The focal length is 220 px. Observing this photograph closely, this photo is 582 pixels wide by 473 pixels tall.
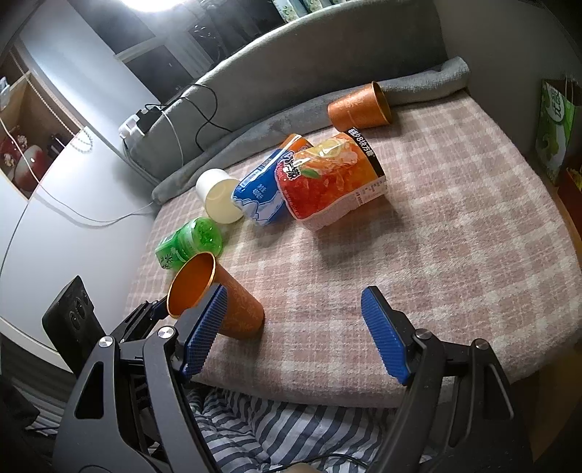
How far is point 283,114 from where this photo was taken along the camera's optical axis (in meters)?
0.377

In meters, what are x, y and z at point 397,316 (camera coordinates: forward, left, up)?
(0.085, -0.046, -0.037)

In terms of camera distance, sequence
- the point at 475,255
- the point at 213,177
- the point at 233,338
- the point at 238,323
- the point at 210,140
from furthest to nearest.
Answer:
the point at 210,140, the point at 213,177, the point at 233,338, the point at 238,323, the point at 475,255

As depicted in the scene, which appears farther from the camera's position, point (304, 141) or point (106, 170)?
point (106, 170)

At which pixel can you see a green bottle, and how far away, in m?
(189, 242), 0.290 m

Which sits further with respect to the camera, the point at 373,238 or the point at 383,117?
the point at 383,117

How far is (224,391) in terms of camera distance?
30.1 cm

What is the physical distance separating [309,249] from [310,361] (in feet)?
0.393

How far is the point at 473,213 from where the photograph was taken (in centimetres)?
16.4

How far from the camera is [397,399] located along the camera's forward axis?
12.7cm

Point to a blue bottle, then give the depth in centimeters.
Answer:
(260, 195), 26.7 centimeters

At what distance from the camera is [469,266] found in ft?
0.481

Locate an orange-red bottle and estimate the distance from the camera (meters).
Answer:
(331, 181), 0.196 meters

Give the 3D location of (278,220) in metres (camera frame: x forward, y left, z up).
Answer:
(0.304, 0.018, 0.014)

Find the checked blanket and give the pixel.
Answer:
[455,236]

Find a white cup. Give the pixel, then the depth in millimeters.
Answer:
(218, 199), 317 millimeters

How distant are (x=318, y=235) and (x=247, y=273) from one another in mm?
102

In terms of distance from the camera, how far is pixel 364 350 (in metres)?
0.162

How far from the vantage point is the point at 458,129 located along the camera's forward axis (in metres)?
0.218

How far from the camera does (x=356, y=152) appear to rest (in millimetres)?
189

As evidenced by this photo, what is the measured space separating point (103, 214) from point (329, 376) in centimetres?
68.6

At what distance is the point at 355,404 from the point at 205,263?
19.8cm
